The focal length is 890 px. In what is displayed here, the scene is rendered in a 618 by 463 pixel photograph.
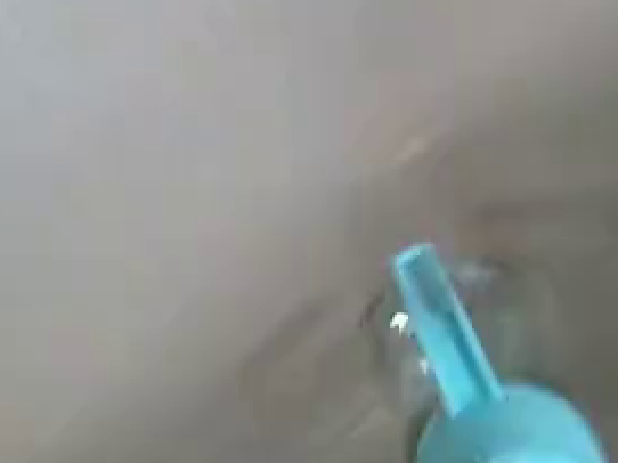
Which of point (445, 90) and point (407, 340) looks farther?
point (407, 340)

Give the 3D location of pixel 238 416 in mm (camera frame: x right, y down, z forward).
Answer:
(-39, 101, 491)

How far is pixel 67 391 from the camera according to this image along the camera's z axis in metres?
0.49

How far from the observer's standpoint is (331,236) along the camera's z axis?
0.47 meters

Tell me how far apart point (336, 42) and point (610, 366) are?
226 millimetres

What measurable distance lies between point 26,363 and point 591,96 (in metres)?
0.33

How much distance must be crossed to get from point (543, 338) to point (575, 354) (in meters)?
0.02

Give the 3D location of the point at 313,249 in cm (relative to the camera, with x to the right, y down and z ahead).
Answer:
(0.2, 0.9, 47.0)

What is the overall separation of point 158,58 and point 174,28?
0.68 inches

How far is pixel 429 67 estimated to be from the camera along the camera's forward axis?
0.45m

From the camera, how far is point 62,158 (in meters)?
0.46

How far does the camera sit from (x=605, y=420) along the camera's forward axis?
1.605 ft

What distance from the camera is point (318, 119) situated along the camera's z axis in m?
0.46

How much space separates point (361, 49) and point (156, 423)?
23.2cm

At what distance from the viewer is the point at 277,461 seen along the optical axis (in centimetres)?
49.7

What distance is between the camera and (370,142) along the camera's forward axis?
458mm

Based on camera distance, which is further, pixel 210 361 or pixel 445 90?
pixel 210 361

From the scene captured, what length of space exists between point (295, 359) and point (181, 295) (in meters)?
0.07

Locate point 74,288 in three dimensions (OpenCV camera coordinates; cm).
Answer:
(-12.8, 3.1, 47.7)

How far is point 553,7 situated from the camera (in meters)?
0.44
